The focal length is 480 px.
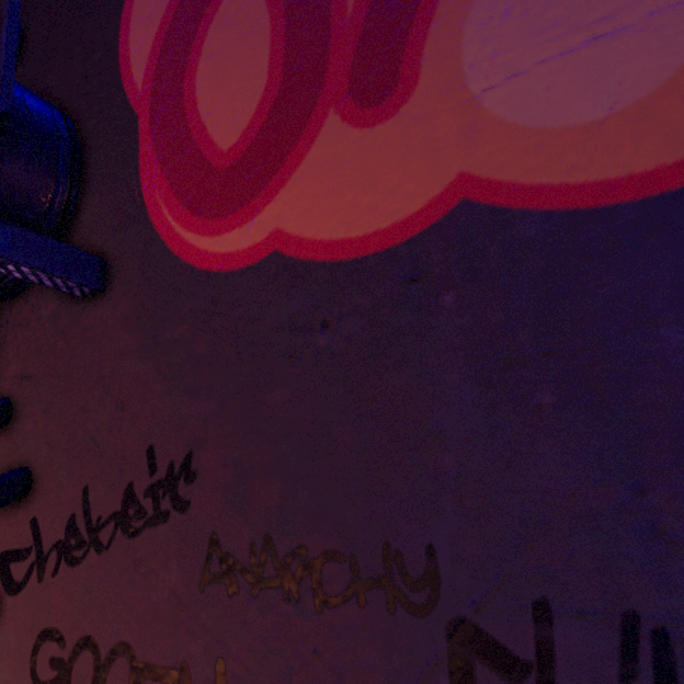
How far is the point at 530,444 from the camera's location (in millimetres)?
1594

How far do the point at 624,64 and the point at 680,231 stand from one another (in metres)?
0.65

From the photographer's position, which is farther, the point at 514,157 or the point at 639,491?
the point at 514,157

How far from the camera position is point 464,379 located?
1758mm

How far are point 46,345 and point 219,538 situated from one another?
1.75 m

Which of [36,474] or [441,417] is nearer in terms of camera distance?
[441,417]

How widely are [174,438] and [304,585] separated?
975 mm

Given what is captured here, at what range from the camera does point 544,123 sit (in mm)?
1835

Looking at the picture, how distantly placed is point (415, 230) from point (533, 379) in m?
0.77

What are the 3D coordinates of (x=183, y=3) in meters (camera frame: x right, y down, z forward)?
(-0.88, -1.89, 3.03)

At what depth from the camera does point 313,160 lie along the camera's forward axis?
91.6 inches

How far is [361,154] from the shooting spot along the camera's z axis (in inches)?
86.7

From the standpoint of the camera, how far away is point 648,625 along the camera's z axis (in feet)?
4.31

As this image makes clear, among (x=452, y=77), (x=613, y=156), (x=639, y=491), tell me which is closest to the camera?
(x=639, y=491)

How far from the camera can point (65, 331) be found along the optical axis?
2.96 metres

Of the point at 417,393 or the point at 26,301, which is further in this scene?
the point at 26,301

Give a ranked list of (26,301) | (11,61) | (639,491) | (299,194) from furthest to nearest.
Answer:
(26,301)
(11,61)
(299,194)
(639,491)

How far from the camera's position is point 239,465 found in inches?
85.0

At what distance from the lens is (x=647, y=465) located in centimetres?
142

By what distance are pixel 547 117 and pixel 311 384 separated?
1358mm

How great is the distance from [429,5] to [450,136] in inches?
24.9

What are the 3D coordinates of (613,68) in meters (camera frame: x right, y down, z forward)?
(0.96, -0.94, 1.76)

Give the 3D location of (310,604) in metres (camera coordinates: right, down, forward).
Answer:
(-0.13, 1.06, 1.85)
